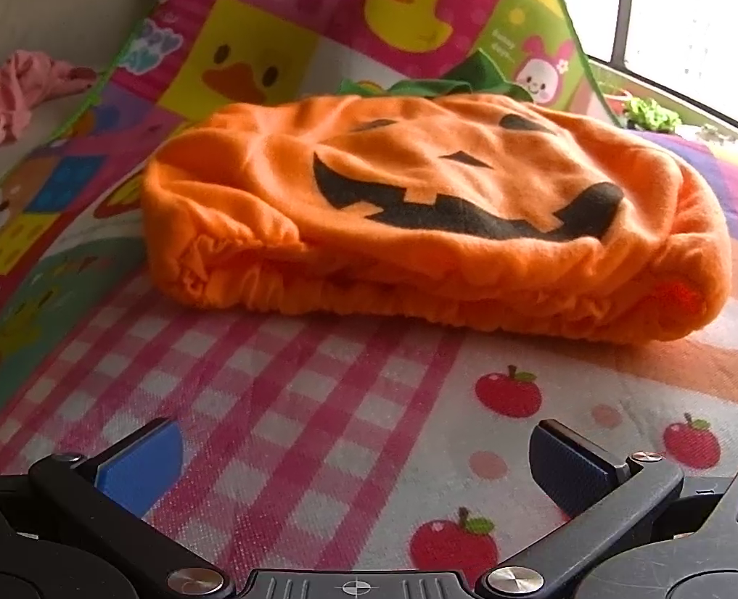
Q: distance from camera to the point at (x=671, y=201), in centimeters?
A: Close to 27.6cm.
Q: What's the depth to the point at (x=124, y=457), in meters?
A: Maybe 0.103m.
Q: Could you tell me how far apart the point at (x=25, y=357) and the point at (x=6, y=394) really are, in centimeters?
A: roughly 3.0cm
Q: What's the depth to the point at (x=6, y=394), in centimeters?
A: About 23.2cm from the camera.
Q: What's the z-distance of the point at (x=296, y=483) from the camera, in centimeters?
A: 18.7cm or so.
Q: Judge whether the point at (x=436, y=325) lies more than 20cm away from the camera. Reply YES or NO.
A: YES
